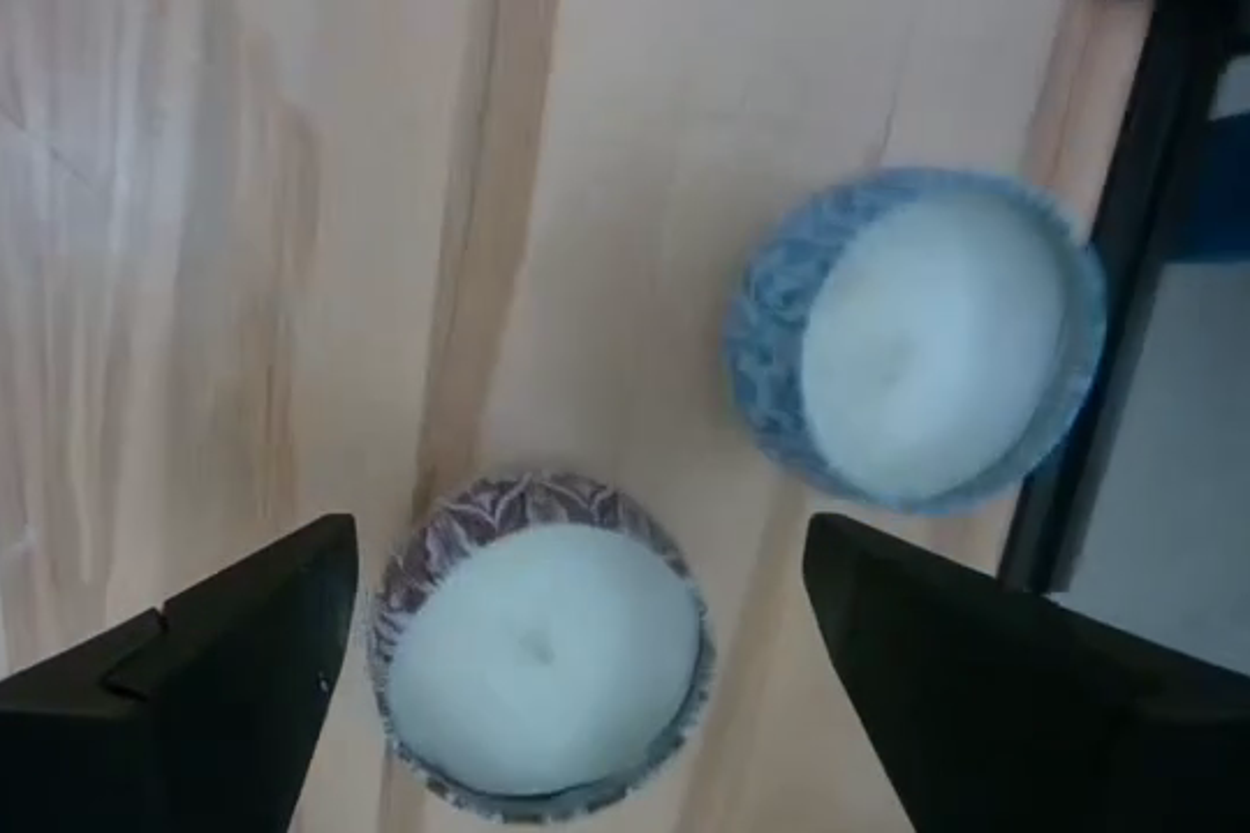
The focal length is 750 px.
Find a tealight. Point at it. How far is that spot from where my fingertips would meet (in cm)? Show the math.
Where the fingertips would meet: at (588, 557), depth ≈ 11.0 cm
Tealight: at (542, 674), depth ≈ 14.7 cm
Ahead = object depth − fingertip depth = 14.7 − 11.0 = 3.7 cm
Right of the fingertips ≈ -0.5 cm
Down from the fingertips ≈ 3.0 cm
Distance = √(ahead² + right² + down²) = √(3.7² + (-0.5)² + 3.0²) = 4.8 cm
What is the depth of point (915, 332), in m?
0.144
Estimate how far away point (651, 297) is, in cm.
16.7
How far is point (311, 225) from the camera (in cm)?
15.2
